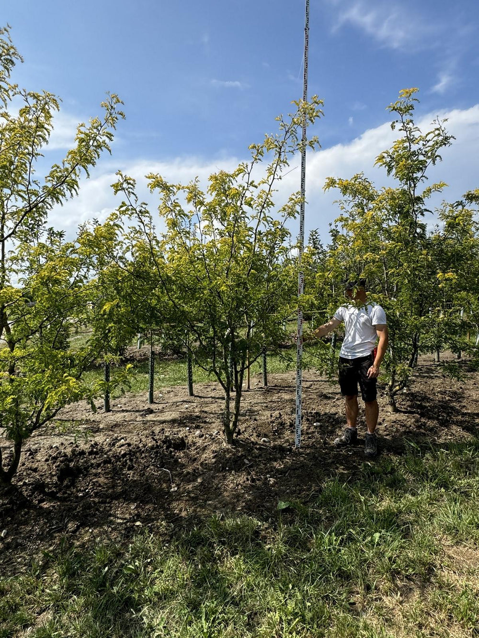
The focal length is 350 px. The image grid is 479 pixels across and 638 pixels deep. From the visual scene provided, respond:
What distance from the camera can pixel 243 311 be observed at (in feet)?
11.9

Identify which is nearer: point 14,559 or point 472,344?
point 14,559

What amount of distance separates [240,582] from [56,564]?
1.36 metres

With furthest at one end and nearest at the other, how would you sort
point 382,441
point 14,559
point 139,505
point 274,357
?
point 274,357 → point 382,441 → point 139,505 → point 14,559

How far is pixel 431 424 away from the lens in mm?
4496

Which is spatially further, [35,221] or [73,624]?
[35,221]

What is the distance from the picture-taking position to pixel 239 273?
139 inches

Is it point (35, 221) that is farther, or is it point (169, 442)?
point (169, 442)

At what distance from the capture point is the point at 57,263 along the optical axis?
9.38ft

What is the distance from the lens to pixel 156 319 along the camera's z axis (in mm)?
3490

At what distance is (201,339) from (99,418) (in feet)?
8.82

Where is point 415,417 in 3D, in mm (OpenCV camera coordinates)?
(2317, 1292, 4668)

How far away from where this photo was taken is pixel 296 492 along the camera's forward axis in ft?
10.5

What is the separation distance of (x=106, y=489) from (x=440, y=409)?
4.38 meters

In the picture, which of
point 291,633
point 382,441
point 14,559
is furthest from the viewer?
point 382,441

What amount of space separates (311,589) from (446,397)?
4.31 m

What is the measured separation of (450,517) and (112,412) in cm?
472

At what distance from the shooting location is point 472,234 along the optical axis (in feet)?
16.0

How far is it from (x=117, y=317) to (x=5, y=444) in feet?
8.71

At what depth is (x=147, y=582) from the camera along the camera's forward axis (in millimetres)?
2355

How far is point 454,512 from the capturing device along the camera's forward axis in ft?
9.04

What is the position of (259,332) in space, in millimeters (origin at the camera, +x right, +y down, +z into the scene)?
(212, 140, 3699)

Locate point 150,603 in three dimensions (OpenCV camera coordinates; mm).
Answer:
(-558, 1778, 2217)
